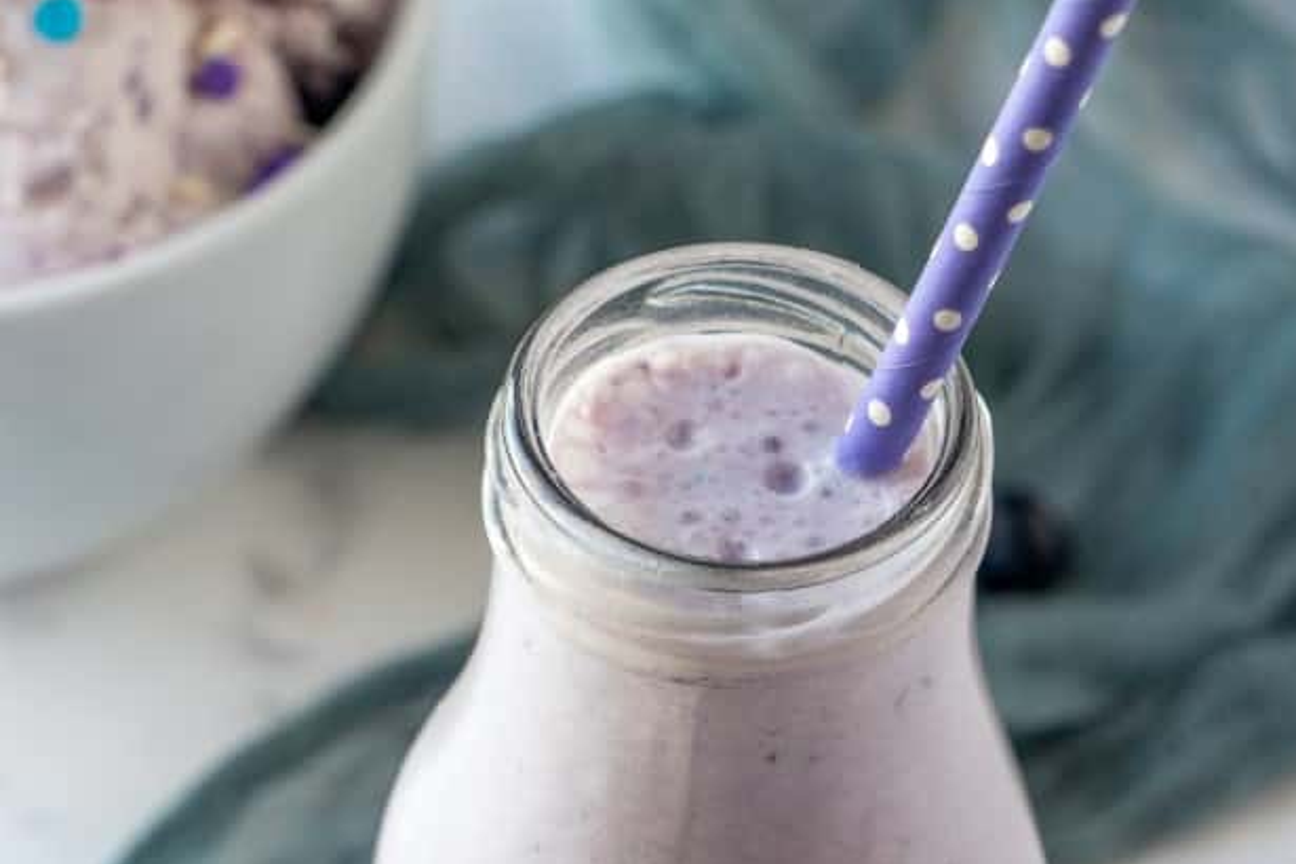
Estimate depth: the purple polka dot straw. Reply in plain English.
The purple polka dot straw lies at roughly 15.5 inches from the camera.
Estimate depth: the bottle neck. Reply in plain English.
The bottle neck lies at roughly 16.2 inches from the camera.
Is the bottle neck's width under 0.9 inches?
No.
